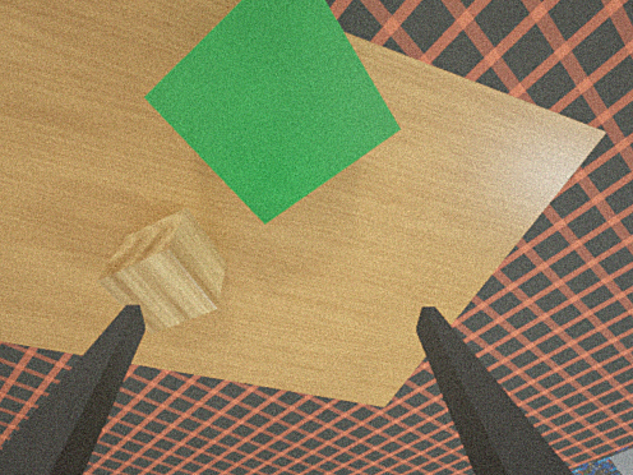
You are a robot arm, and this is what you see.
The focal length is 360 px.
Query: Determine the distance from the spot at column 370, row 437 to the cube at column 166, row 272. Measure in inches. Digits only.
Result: 10.6
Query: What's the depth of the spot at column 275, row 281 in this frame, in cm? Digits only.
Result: 22.1
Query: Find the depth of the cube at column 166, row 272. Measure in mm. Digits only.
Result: 160
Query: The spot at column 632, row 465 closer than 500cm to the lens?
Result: yes
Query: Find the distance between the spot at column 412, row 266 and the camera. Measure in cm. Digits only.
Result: 22.5
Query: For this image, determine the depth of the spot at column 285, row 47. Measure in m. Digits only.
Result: 0.102
